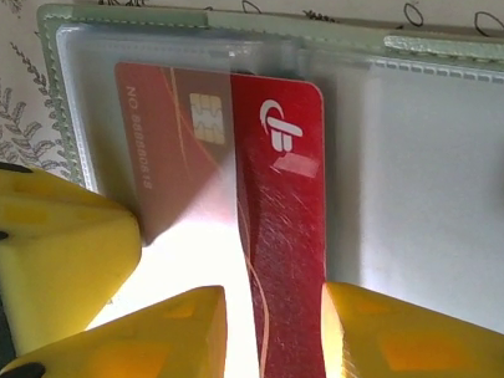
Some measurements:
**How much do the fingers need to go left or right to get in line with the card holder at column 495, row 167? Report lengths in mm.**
right: 38 millimeters

